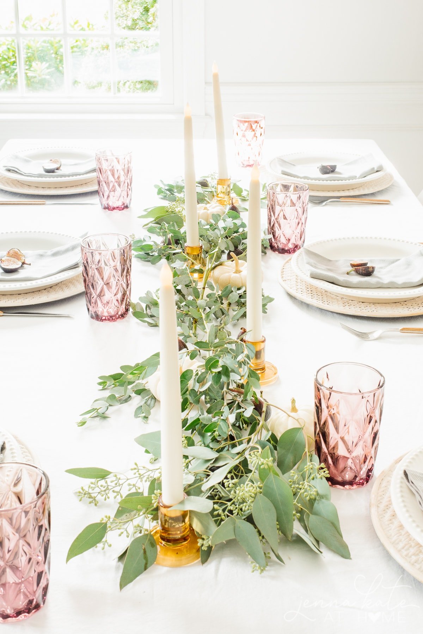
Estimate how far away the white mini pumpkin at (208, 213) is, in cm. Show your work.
Edges: (197, 212), (225, 212)
True span ≈ 5.9 cm
Span in the image = 225 − 197 = 28 px
Focal length ≈ 650 px
Distance = focal length × true span / span in the image = 650 × 5.9 / 28 = 137.0 cm
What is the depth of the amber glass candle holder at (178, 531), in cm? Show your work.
Edges: (161, 495), (169, 567)
True span ≈ 6.1 cm
Span in the image = √((169 − 161)² + (567 − 495)²) = 72 px
Distance = focal length × true span / span in the image = 650 × 6.1 / 72 = 55.1 cm
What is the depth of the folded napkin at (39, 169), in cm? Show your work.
Edges: (2, 165), (96, 168)
True span ≈ 26.1 cm
Span in the image = √((96 − 2)² + (168 − 165)²) = 94 px
Distance = focal length × true span / span in the image = 650 × 26.1 / 94 = 180.5 cm
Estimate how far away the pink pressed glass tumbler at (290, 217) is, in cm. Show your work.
Edges: (286, 181), (286, 254)
True span ≈ 14.7 cm
Span in the image = 254 − 181 = 73 px
Distance = focal length × true span / span in the image = 650 × 14.7 / 73 = 130.9 cm
